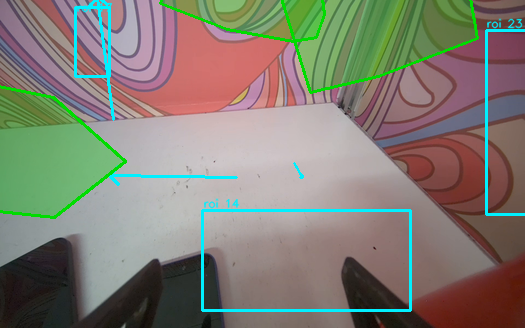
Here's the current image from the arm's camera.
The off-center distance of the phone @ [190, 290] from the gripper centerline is 0.055 m to the left.
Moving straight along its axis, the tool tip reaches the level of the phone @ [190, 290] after 0.032 m.
